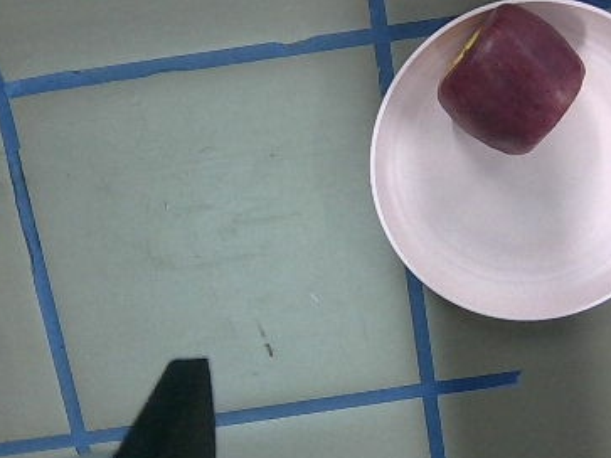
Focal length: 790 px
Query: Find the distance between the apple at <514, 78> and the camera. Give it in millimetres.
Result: ~397 mm
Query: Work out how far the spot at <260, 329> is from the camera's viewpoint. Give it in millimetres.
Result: ~527 mm
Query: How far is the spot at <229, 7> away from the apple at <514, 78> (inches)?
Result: ~7.1 in
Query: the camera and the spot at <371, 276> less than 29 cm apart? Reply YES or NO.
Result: NO
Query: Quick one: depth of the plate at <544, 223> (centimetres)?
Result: ~48.7 cm
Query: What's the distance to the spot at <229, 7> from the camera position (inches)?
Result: ~18.7 in
